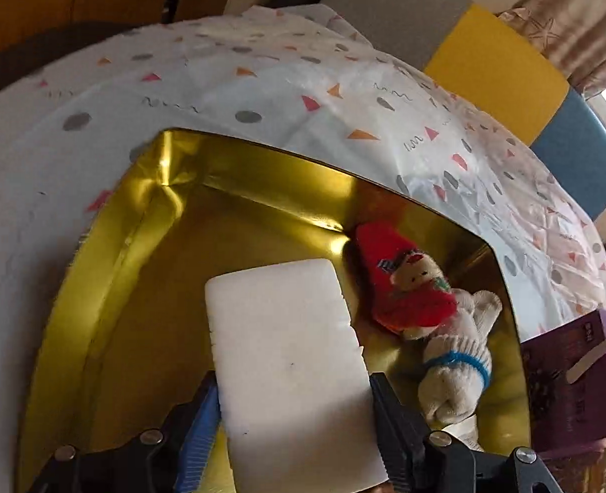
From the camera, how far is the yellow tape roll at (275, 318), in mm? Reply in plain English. I can't spot any yellow tape roll.
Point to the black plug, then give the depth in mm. I don't see the black plug anywhere in the frame.
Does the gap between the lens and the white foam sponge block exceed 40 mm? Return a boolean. true
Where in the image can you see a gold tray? (107, 267)
